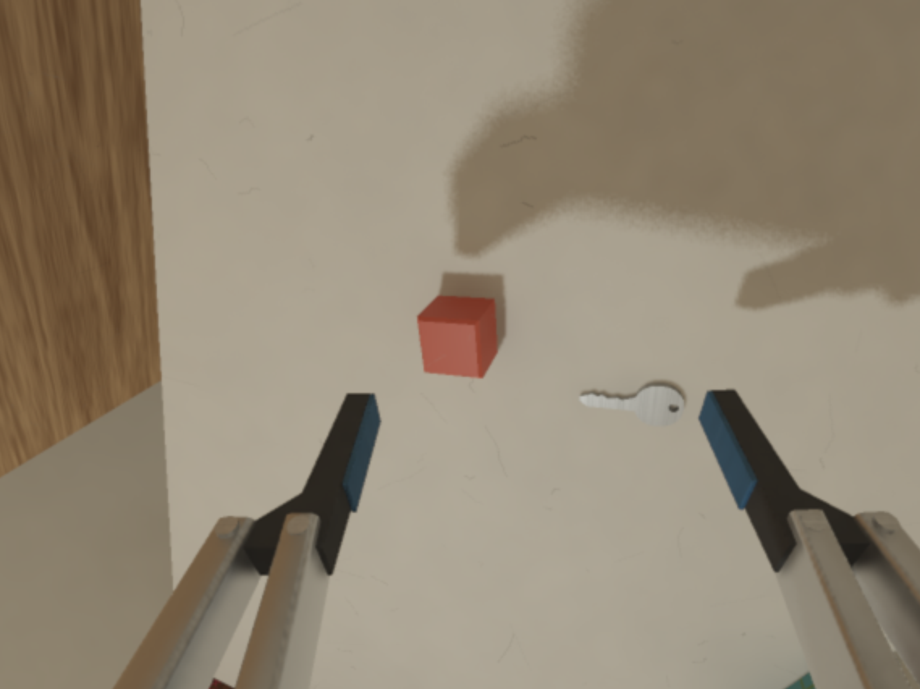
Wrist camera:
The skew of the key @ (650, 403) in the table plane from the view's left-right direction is 4°.
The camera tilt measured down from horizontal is 57°.
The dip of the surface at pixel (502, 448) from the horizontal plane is 0°.
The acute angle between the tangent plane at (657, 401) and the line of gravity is 90°.
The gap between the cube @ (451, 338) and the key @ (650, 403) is 38mm.
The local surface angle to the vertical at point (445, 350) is 90°.
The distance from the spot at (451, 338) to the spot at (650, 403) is 82mm.
